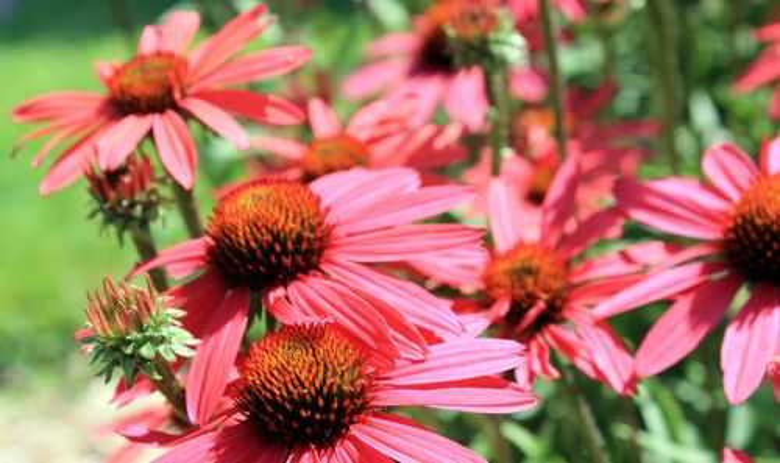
gripper opening for the flower stem @ (498,116) (inches) = 0.2
the flower center disc @ (304,384) est. width (inches) = 1.3
gripper opening for the drooping petal @ (217,354) (inches) = 0.4
distance from camera to the coneflower bloom @ (314,265) (inches) = 18.2
